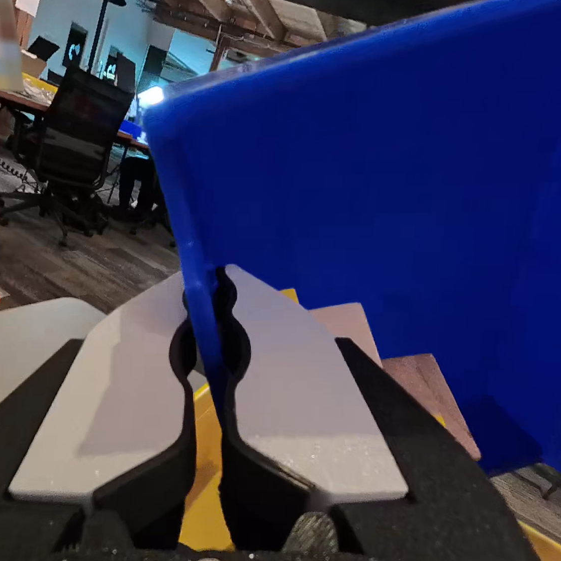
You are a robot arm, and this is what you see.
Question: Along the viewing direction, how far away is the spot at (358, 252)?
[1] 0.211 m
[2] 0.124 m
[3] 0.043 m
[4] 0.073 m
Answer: [1]

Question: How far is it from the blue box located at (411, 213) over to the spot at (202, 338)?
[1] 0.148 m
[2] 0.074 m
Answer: [1]

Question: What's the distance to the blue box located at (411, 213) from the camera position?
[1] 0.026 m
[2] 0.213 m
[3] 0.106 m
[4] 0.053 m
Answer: [2]

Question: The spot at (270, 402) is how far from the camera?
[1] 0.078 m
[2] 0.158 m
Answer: [1]

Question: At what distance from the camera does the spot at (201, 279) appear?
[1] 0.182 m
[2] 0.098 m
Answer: [2]

